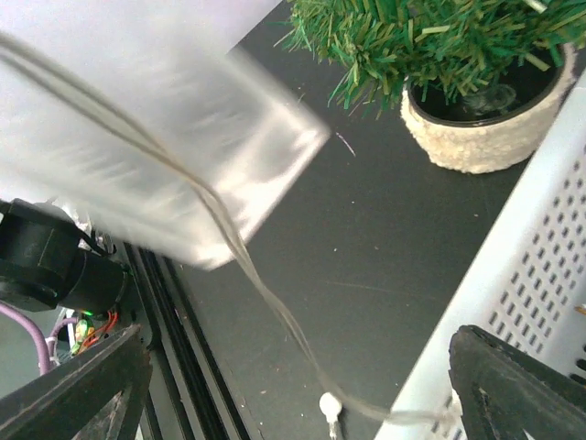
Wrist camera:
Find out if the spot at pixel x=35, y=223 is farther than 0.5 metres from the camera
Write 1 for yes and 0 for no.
0
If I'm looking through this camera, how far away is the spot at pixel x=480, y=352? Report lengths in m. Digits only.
0.079
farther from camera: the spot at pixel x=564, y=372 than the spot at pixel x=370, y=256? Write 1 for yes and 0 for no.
0
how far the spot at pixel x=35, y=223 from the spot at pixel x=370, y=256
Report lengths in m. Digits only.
0.294
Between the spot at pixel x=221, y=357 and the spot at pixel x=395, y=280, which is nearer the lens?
spot at pixel x=395, y=280
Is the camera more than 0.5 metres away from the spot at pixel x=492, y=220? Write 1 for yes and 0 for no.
0
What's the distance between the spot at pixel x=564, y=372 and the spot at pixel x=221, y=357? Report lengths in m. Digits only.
0.250
